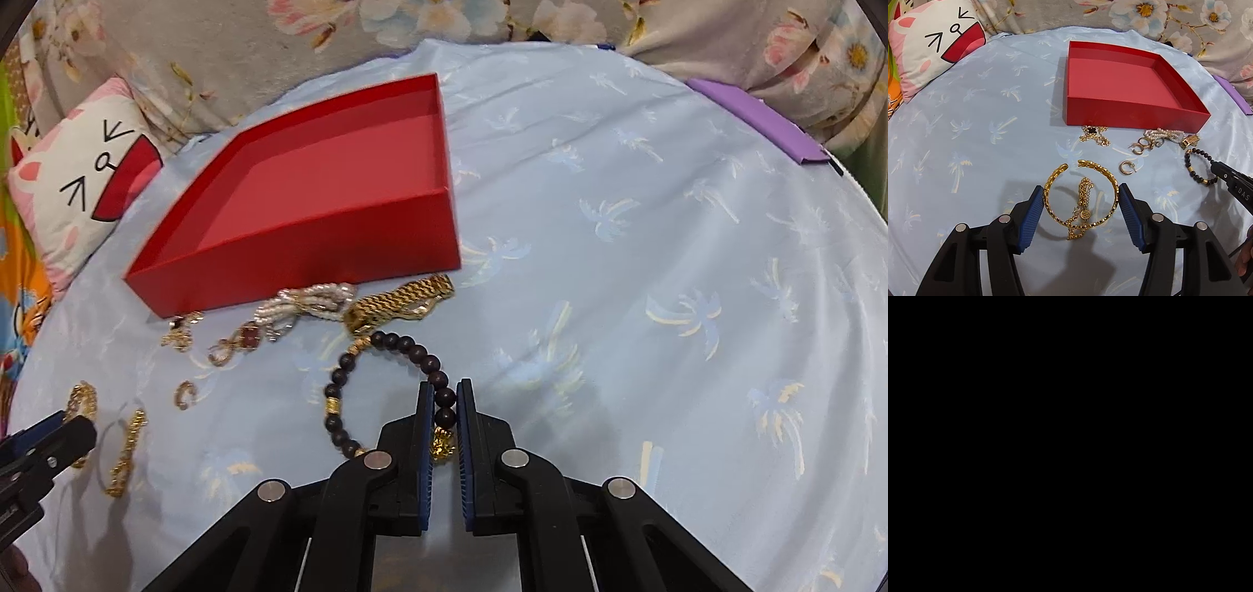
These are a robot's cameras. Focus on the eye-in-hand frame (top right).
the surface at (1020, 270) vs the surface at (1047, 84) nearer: The surface at (1020, 270).
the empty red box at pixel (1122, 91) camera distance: 11.0 in.
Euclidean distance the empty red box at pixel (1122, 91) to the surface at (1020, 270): 12.4 in.
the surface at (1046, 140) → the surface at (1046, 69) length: 7.7 in.
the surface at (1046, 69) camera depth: 12.4 in.
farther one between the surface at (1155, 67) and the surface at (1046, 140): The surface at (1155, 67).
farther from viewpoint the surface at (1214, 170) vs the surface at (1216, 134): The surface at (1216, 134).
